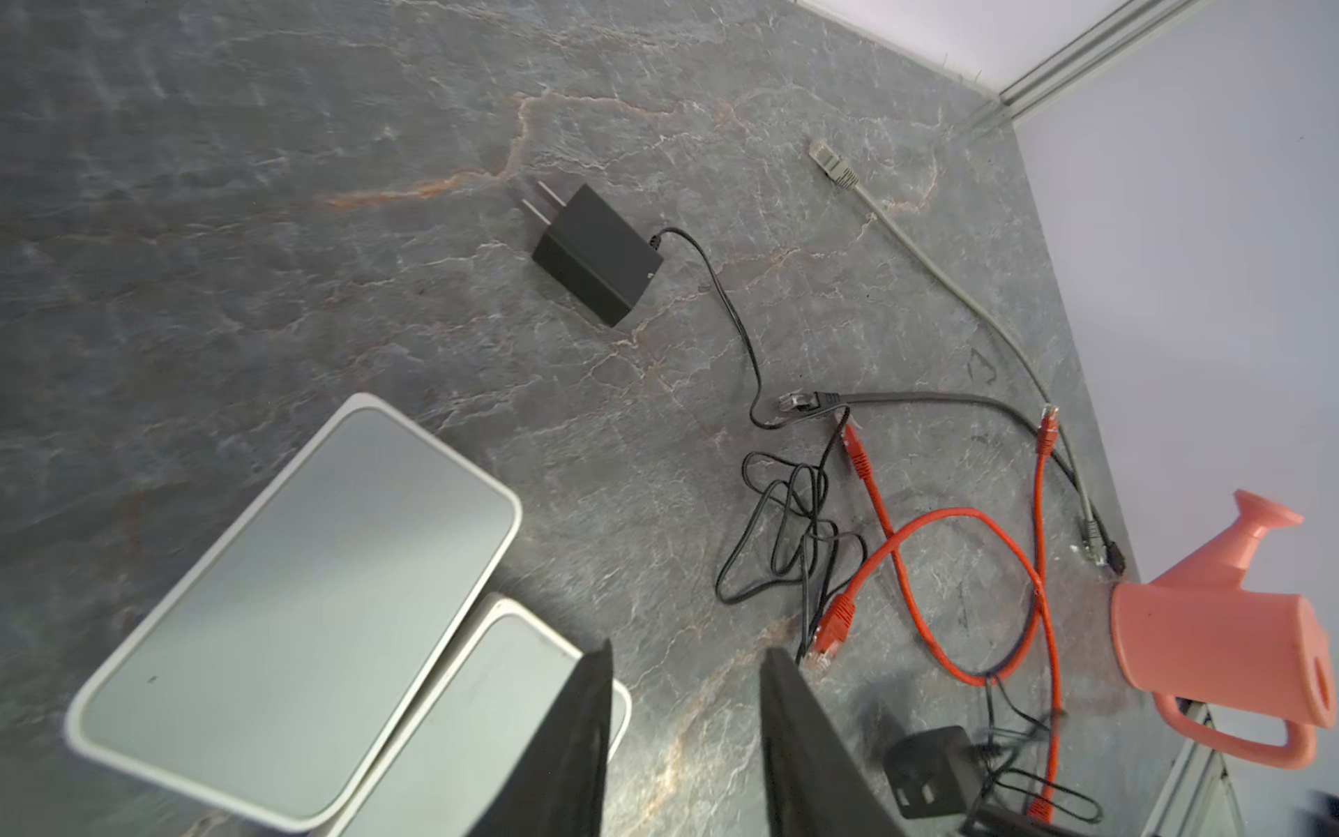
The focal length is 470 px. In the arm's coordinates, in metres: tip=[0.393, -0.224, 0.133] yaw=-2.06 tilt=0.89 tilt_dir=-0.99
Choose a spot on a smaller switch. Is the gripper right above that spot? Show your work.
Smaller switch: at (479, 723)
Going straight down, the gripper lands at: (540, 627)
Offset right in the picture ≈ -0.018 m
Offset up in the picture ≈ -0.026 m
Picture right, in the arm's axes = (cos(yaw), sin(yaw)) = (cos(-2.06), sin(-2.06)) = (-0.470, -0.883)
Picture up, in the arm's axes = (-sin(yaw), cos(yaw)) = (0.883, -0.470)
Move = offset right * picture right + offset up * picture up = -0.018 * (-0.470, -0.883) + (-0.026) * (0.883, -0.470) = (-0.014, 0.028) m
New position = tip + move = (0.393, -0.224) + (-0.014, 0.028) = (0.379, -0.196) m
Length of the move = sqrt((-0.014)^2 + 0.028^2) = 0.031 m
Lined up (within 0.02 m)? 0.031 >= 0.02, so no
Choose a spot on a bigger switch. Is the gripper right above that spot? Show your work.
Bigger switch: at (305, 601)
Going straight down, the gripper lands at: (540, 627)
Offset right in the picture ≈ -0.072 m
Offset up in the picture ≈ 0.012 m
Picture right, in the arm's axes = (cos(yaw), sin(yaw)) = (cos(-2.06), sin(-2.06)) = (-0.470, -0.883)
Picture up, in the arm's axes = (-sin(yaw), cos(yaw)) = (0.883, -0.470)
Move = offset right * picture right + offset up * picture up = -0.072 * (-0.470, -0.883) + 0.012 * (0.883, -0.470) = (0.044, 0.058) m
New position = tip + move = (0.393, -0.224) + (0.044, 0.058) = (0.437, -0.166) m
Length of the move = sqrt(0.044^2 + 0.058^2) = 0.073 m
Lined up (within 0.02 m)? 0.073 >= 0.02, so no
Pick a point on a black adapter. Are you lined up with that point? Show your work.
Black adapter: at (594, 252)
Going straight down, the gripper lands at: (540, 627)
Offset right in the picture ≈ 0.009 m
Offset up in the picture ≈ 0.144 m
Picture right, in the arm's axes = (cos(yaw), sin(yaw)) = (cos(-2.06), sin(-2.06)) = (-0.470, -0.883)
Picture up, in the arm's axes = (-sin(yaw), cos(yaw)) = (0.883, -0.470)
Move = offset right * picture right + offset up * picture up = 0.009 * (-0.470, -0.883) + 0.144 * (0.883, -0.470) = (0.123, -0.076) m
New position = tip + move = (0.393, -0.224) + (0.123, -0.076) = (0.516, -0.300) m
Length of the move = sqrt(0.123^2 + (-0.076)^2) = 0.145 m
Lined up (within 0.02 m)? 0.145 >= 0.02, so no
